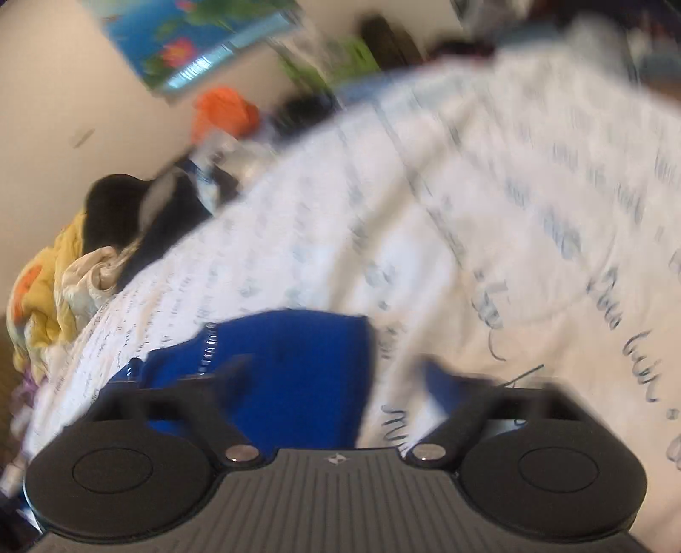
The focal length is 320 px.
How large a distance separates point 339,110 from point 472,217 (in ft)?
1.81

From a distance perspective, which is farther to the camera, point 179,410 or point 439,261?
point 439,261

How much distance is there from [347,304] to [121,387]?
0.16 m

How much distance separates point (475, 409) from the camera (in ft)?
0.24

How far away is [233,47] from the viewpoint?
5.431 ft

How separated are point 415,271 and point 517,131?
191 mm

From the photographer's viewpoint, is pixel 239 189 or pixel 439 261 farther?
pixel 239 189

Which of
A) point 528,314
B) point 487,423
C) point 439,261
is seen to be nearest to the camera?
point 487,423

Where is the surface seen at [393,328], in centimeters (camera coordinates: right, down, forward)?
(3.2, 2.5, 18.5)

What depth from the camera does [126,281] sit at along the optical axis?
2.106 ft

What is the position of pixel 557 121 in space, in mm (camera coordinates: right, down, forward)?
(213, -159, 226)

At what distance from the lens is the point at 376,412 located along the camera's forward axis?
155 mm

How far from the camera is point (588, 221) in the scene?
15.3 cm

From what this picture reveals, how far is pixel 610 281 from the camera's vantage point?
12.5 centimetres

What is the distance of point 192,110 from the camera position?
173.7cm

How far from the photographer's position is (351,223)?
0.911 ft

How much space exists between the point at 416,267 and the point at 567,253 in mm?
100

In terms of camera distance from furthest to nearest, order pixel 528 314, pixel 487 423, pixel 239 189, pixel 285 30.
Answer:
pixel 285 30, pixel 239 189, pixel 528 314, pixel 487 423

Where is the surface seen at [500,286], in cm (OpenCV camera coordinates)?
(9.2, 0.0, 16.4)

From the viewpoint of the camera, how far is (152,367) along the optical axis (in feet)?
0.93

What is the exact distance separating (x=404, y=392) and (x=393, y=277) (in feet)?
0.27

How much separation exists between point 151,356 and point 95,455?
1.001 ft

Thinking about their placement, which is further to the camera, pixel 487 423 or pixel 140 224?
pixel 140 224
